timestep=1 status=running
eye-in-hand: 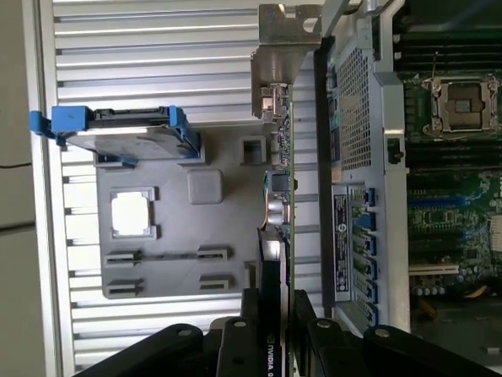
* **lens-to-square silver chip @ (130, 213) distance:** 0.395 m
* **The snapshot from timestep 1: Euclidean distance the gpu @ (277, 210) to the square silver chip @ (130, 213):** 0.282 m
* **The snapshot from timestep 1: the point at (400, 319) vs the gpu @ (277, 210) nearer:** the gpu @ (277, 210)
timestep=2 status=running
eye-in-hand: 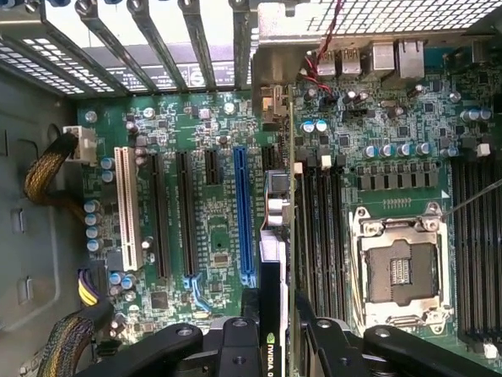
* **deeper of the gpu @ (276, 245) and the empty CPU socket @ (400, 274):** the empty CPU socket
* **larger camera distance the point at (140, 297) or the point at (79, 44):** the point at (140, 297)
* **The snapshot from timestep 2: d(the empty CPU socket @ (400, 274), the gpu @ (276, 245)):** 0.152 m
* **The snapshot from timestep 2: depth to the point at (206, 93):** 0.242 m
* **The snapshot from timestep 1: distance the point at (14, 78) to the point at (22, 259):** 0.673 m
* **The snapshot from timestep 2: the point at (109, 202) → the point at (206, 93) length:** 0.105 m
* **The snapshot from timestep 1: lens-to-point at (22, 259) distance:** 1.250 m
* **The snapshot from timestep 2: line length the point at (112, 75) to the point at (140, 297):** 0.153 m
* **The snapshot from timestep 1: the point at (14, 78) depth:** 1.223 m
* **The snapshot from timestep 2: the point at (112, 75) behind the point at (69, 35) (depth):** 0.053 m
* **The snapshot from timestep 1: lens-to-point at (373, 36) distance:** 0.270 m
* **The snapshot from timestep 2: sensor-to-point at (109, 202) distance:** 0.238 m
